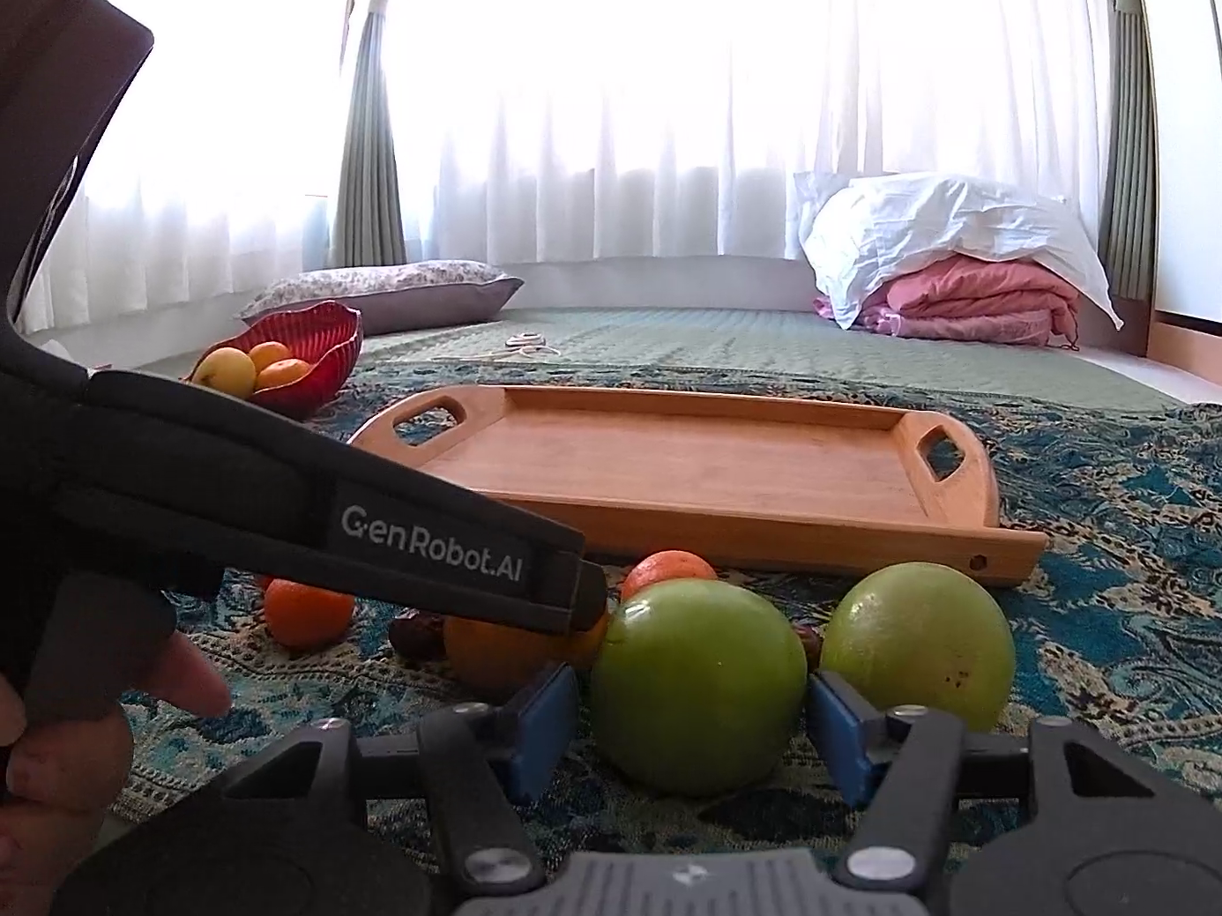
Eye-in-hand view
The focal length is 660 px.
depth order the green apple located at (697, 686) vs the pillow located at (447, 292) - farther: The pillow
the green apple located at (697, 686) physical width: 0.046 m
depth to the wooden tray: 0.364 m
